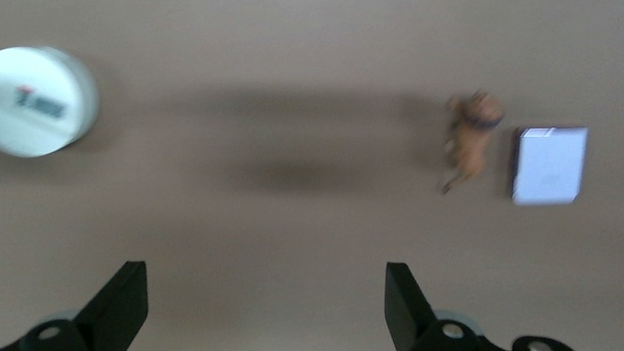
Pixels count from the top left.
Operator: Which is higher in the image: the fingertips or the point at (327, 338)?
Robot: the fingertips
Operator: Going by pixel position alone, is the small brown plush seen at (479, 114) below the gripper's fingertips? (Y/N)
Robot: N
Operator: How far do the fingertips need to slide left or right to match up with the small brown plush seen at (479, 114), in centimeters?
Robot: right by 19.3
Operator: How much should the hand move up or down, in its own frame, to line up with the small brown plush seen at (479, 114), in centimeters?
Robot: up by 4.6
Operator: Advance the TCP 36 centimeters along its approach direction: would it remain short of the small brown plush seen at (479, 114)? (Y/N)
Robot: N
